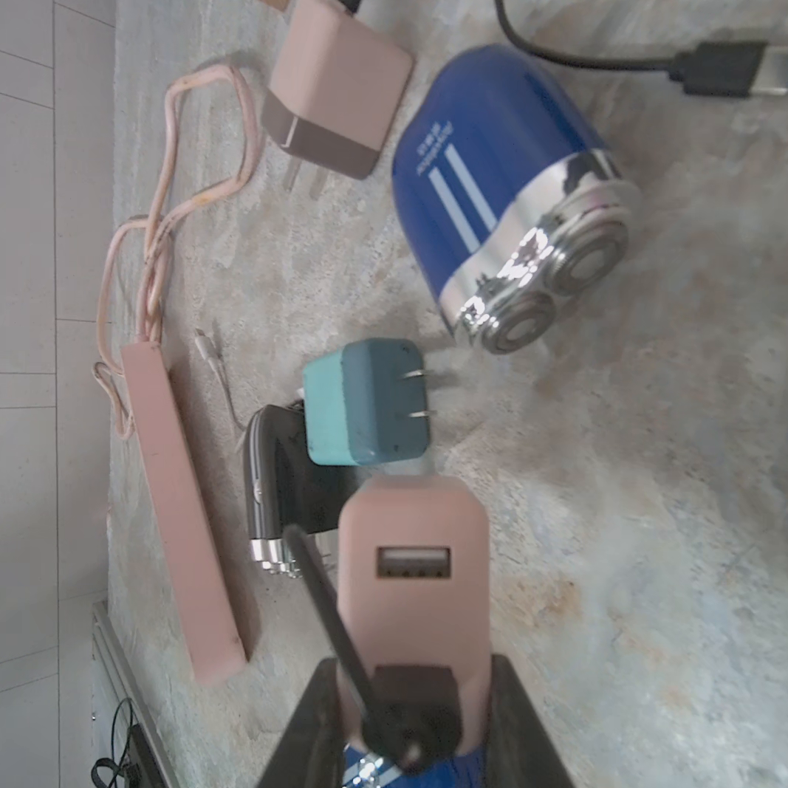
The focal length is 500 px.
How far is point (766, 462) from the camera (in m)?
0.11
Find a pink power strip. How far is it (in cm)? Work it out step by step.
Position in the image: (197, 581)
Edges: (134, 343), (224, 680)
Size in the image = sqrt((224 - 134)^2 + (680 - 343)^2) = 349 px
Real size: about 22.7 cm
Distance from the camera = focal length * real size / size in the image = 500 * 22.7 / 349 = 32.5 cm
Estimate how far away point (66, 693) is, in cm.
67.1
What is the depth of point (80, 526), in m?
0.64
